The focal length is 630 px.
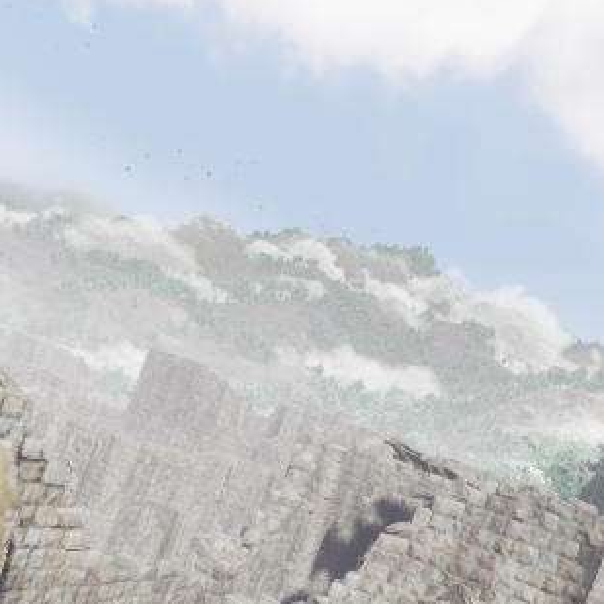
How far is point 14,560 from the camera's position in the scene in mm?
10358

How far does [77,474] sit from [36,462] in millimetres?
17236

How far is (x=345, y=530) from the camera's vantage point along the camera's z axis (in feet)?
81.1

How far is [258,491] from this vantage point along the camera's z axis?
43794 mm

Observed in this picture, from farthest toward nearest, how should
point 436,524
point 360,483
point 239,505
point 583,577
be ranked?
point 239,505, point 360,483, point 436,524, point 583,577

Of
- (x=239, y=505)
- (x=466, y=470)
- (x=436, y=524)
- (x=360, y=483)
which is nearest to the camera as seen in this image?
(x=436, y=524)

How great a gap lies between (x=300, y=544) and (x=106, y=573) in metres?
9.21

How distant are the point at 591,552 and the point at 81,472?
2047cm

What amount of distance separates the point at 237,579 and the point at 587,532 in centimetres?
932

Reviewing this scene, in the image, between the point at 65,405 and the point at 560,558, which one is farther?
the point at 65,405

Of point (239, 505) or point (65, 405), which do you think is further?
point (65, 405)

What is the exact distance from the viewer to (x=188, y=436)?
48857mm

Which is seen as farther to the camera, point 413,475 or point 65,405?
point 65,405

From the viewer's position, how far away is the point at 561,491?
34.5 meters

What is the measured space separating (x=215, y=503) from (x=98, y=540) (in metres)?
8.07

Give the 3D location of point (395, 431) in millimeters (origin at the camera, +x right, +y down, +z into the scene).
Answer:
(7525, 10903, 50671)

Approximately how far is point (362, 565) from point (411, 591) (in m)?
1.35

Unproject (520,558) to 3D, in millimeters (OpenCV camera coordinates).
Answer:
(5063, 6045, 14251)

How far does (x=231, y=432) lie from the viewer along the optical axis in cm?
4713

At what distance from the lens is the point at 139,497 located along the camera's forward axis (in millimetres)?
26855

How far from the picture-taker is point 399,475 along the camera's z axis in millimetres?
25809

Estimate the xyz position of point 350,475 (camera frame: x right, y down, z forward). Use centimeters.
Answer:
(190, 705, 2422)

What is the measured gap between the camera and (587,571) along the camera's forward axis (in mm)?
13684
